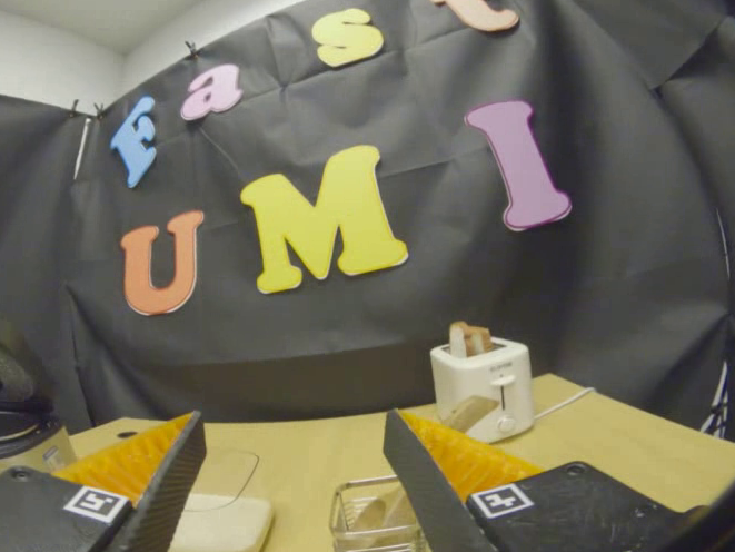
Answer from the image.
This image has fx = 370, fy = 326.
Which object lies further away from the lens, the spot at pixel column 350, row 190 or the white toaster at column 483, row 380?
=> the spot at pixel column 350, row 190
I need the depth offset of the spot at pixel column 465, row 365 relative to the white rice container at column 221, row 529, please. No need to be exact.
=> roughly 24 cm
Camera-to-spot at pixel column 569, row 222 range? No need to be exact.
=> roughly 67 cm
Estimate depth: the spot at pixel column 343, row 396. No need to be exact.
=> roughly 76 cm
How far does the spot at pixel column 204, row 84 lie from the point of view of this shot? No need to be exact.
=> roughly 100 cm
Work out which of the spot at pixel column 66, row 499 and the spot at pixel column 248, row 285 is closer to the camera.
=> the spot at pixel column 66, row 499
